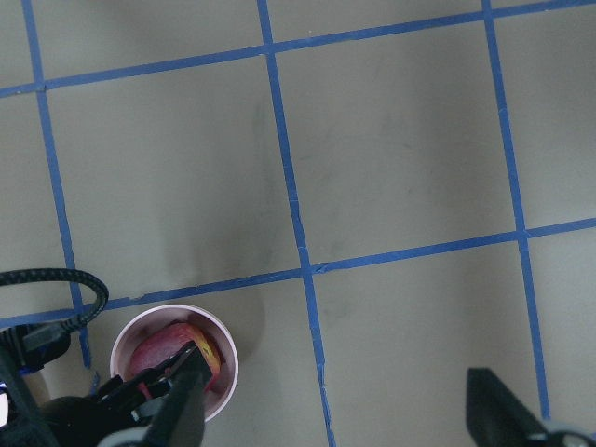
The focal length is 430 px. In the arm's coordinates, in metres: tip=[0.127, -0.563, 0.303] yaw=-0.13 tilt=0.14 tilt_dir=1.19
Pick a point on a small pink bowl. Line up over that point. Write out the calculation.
Small pink bowl: pixel (154, 318)
Spot straight below the gripper: (304, 288)
Gap right in the picture: about -0.149 m
Gap up in the picture: about -0.023 m
Picture right, in the arm's axes = (cos(yaw), sin(yaw)) = (cos(-0.13), sin(-0.13)) = (0.992, -0.130)
Picture up, in the arm's axes = (-sin(yaw), cos(yaw)) = (0.130, 0.992)
Move = gap right * picture right + gap up * picture up = -0.149 * (0.992, -0.130) + (-0.023) * (0.130, 0.992) = (-0.151, -0.003) m
New position = tip + move = (0.127, -0.563) + (-0.151, -0.003) = (-0.024, -0.566) m
Distance to move = sqrt((-0.151)^2 + (-0.003)^2) = 0.151 m
Lined up before moving (within 0.02 m)? 0.151 >= 0.02, so no
